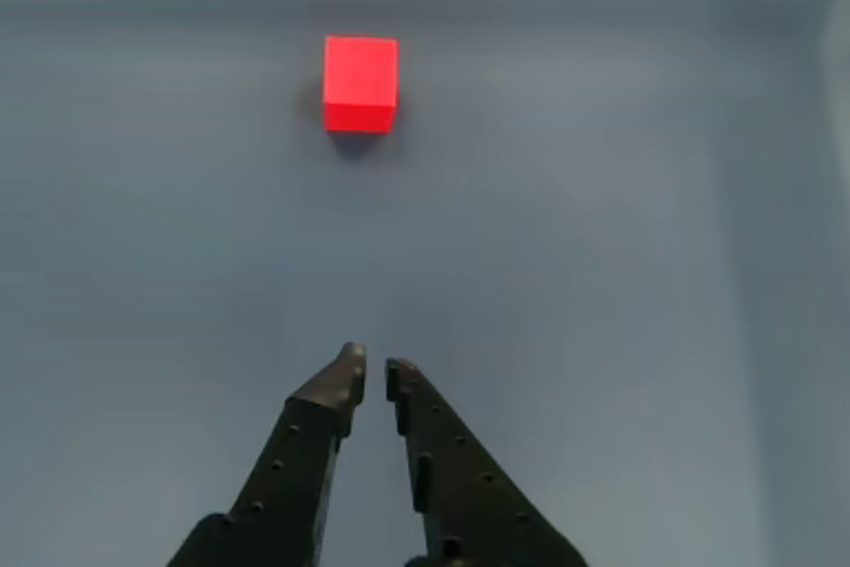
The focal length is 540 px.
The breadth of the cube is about 0.031 m.
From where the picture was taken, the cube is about 0.221 m away.
